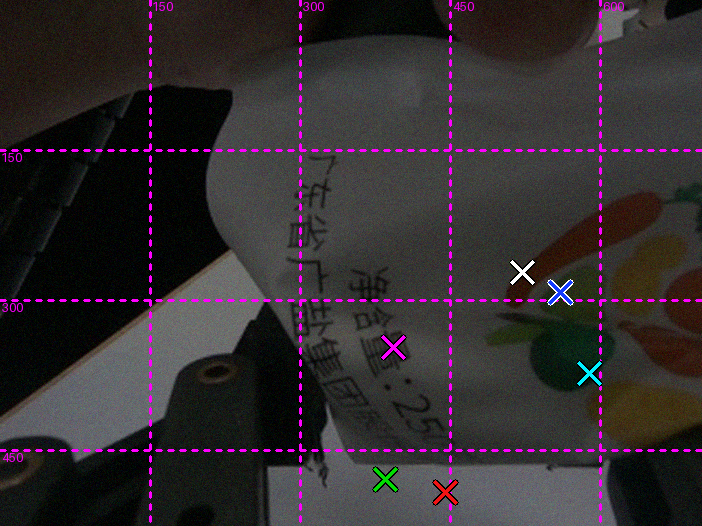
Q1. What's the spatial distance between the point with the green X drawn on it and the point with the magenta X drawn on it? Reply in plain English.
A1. 17.5 cm or so.

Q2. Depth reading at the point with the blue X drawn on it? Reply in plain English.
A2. About 6.2 cm.

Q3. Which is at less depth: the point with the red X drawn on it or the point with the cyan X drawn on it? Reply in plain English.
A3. Looks like the point with the cyan X drawn on it.

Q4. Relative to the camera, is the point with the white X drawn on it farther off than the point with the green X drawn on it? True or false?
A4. False.

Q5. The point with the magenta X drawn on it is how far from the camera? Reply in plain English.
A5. Maybe 6.5 cm.

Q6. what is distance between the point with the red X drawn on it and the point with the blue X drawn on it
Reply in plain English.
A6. Around 17.0 cm.

